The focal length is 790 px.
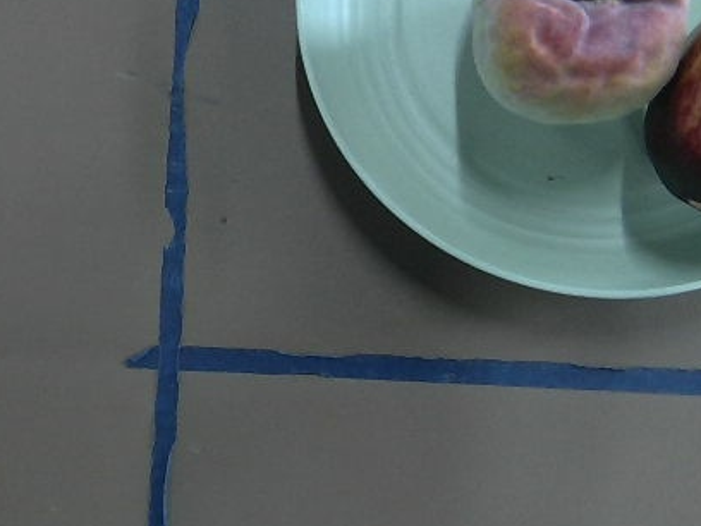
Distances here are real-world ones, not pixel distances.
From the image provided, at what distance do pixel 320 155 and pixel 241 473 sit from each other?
0.134 metres

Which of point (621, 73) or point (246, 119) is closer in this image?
point (621, 73)

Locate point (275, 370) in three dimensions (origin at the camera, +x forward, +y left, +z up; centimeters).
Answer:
(32.6, 3.1, -4.4)

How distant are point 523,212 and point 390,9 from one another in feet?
0.320

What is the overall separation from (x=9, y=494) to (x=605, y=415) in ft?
0.809

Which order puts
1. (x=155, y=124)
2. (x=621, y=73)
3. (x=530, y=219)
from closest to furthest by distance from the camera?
(x=621, y=73) < (x=530, y=219) < (x=155, y=124)

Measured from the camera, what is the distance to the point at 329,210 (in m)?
0.326

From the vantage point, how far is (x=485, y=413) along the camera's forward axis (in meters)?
0.319

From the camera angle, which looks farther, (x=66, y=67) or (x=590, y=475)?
(x=66, y=67)

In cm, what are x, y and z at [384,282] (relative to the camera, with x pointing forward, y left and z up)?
(32.3, -1.3, -0.8)

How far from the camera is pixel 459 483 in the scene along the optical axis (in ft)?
1.045

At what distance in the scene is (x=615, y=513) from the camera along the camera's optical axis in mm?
314

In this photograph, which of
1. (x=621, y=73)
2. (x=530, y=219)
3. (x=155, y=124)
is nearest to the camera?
(x=621, y=73)

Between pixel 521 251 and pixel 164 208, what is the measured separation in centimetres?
14.7

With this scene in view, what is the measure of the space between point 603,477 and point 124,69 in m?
0.257

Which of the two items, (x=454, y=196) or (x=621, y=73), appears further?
(x=454, y=196)

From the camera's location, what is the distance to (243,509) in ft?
1.066

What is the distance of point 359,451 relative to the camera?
322mm

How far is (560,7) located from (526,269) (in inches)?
3.65

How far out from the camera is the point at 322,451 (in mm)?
323

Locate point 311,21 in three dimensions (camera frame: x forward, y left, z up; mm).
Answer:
(306, 15, 94)

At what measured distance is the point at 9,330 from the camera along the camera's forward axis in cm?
33.6

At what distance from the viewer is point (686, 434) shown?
0.312 meters
